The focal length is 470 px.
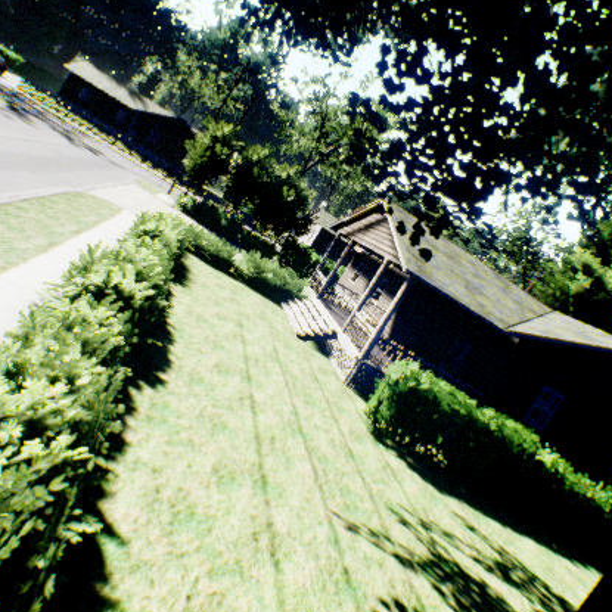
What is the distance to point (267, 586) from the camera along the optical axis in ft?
21.1

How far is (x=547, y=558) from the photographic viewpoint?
13.1 meters

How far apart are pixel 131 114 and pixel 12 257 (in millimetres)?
58052

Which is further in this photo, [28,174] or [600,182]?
[28,174]

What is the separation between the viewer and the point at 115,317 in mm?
8633

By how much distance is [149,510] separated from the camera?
250 inches

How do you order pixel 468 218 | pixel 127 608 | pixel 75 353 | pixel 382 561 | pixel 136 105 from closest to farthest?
1. pixel 127 608
2. pixel 75 353
3. pixel 468 218
4. pixel 382 561
5. pixel 136 105

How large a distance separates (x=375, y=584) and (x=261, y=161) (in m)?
30.9

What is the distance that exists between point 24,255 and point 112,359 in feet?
16.2

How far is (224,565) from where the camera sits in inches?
248

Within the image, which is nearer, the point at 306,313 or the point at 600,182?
the point at 600,182

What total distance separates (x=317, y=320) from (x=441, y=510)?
952 centimetres

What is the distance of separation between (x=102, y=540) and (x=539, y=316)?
19.9 m

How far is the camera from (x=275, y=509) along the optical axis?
7.94 metres

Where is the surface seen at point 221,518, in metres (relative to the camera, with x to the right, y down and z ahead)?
(-1.15, 2.87, 7.03)

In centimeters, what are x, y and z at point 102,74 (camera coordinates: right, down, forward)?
(-2771, -3167, 6126)

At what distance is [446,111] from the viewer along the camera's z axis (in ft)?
22.2

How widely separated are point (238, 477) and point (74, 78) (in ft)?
215

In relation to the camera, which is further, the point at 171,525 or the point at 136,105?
the point at 136,105

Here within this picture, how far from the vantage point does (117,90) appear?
6011 centimetres

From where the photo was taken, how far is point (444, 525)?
11.1m

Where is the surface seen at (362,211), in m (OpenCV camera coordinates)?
(2.69, -4.59, 22.04)

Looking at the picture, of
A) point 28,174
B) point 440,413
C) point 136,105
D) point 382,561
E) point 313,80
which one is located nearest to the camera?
point 382,561
